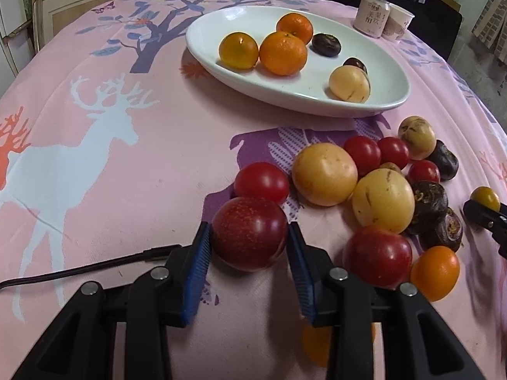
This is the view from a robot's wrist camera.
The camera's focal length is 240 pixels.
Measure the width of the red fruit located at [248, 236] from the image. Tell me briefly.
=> 1.4 inches or so.
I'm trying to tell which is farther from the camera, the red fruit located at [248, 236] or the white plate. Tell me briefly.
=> That would be the white plate.
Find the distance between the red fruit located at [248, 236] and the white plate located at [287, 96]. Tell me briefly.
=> 4.0 inches
